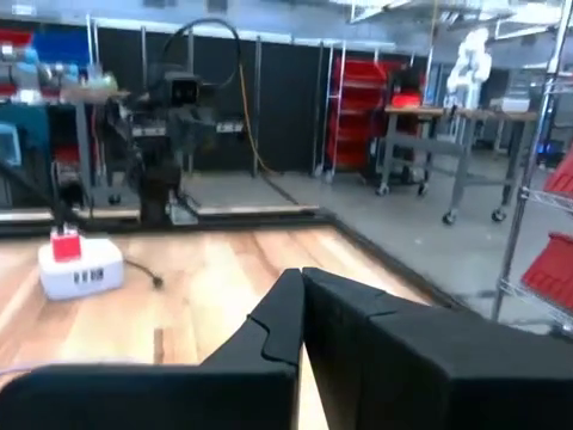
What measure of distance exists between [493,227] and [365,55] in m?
2.556

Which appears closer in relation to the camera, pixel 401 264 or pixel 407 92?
pixel 401 264

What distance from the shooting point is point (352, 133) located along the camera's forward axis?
481.3 centimetres

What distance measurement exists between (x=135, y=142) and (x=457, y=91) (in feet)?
14.439

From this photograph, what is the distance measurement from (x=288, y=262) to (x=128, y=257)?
0.260 metres

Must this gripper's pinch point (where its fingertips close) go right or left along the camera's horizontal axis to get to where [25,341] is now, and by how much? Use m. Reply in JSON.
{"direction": "left", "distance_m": 0.275}

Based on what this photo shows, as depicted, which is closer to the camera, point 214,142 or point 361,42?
point 214,142

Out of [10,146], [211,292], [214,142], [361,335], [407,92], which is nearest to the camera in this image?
[361,335]

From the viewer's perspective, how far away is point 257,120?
4620 mm

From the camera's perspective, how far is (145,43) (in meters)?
3.813

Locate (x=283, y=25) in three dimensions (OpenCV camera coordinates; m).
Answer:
(-0.041, -2.187, 4.477)

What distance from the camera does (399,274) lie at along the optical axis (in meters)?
0.588

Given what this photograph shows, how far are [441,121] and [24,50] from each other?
12.884 feet

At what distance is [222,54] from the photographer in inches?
162.27

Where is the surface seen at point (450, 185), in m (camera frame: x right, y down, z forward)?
(2.017, -0.360, 4.924)

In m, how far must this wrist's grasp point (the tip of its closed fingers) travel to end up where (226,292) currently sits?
0.426

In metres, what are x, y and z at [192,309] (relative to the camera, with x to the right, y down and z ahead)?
(-0.115, 0.117, 0.467)

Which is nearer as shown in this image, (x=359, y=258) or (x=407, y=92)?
(x=359, y=258)

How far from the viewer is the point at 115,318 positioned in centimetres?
43.8

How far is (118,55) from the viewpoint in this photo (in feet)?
12.249

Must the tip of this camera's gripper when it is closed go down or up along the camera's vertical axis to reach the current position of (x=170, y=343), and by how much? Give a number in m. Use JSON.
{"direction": "down", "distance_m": 0.116}

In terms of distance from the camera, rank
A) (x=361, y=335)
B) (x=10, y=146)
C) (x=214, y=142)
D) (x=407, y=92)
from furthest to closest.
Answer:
(x=407, y=92) → (x=10, y=146) → (x=214, y=142) → (x=361, y=335)

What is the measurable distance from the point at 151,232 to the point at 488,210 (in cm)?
411.0

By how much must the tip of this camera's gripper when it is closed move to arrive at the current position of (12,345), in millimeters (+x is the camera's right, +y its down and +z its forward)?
(-282, 114, 262)

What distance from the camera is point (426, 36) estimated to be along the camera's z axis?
489.0 cm

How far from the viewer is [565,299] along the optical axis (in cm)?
122.0

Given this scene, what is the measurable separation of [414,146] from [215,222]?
3.934 meters
